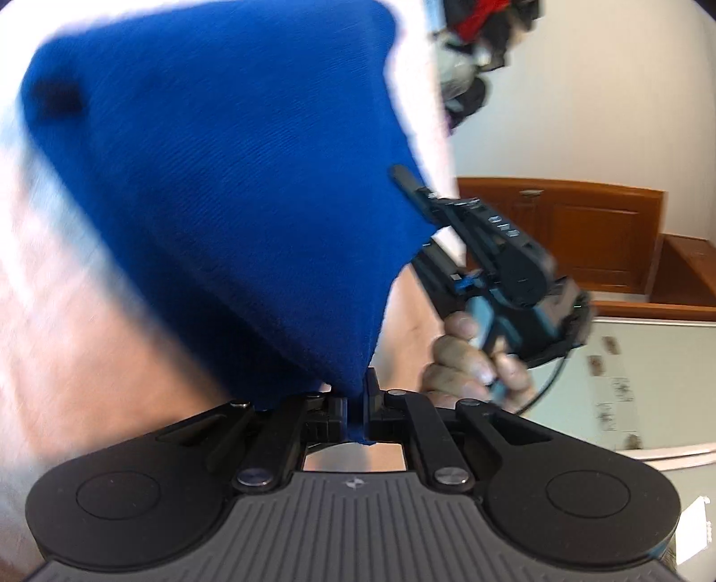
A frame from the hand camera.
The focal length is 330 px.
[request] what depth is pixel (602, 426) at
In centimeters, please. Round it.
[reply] Roughly 83 centimeters
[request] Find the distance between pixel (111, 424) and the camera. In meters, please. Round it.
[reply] Roughly 0.08 meters
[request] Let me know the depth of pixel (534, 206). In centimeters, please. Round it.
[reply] Roughly 210 centimeters
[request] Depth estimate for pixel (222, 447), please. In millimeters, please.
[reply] Roughly 69 millimeters
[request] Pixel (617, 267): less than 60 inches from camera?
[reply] No
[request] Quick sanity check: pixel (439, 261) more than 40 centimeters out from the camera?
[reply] No
